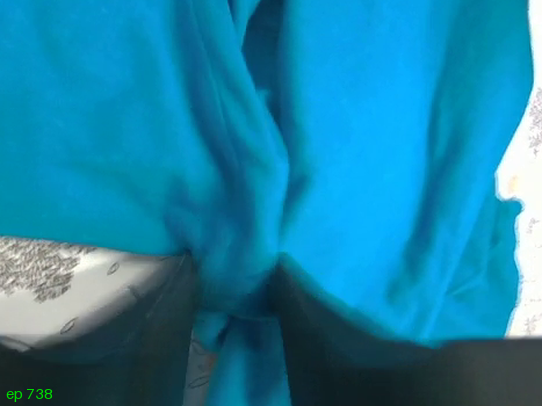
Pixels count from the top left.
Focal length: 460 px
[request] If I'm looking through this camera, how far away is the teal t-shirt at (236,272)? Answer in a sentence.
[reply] Along the camera's viewing axis, the teal t-shirt at (236,272) is 139mm out.
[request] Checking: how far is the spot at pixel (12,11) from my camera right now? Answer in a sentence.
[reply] The spot at pixel (12,11) has a depth from the camera of 106mm.
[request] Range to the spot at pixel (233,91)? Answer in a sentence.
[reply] The estimated depth of the spot at pixel (233,91) from the camera is 134mm.
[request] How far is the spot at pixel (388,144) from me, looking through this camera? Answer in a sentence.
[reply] In this image, the depth of the spot at pixel (388,144) is roughly 184mm.
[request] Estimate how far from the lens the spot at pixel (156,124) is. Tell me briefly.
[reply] The spot at pixel (156,124) is at a depth of 131mm.
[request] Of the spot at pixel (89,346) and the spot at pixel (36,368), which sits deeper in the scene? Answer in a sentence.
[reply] Between the spot at pixel (89,346) and the spot at pixel (36,368), the greater distance from the camera belongs to the spot at pixel (89,346).
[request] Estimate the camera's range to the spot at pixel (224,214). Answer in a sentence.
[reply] The spot at pixel (224,214) has a depth from the camera of 141mm.
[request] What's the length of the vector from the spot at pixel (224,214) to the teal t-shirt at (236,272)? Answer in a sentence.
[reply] The estimated distance from the teal t-shirt at (236,272) to the spot at pixel (224,214) is 18mm.
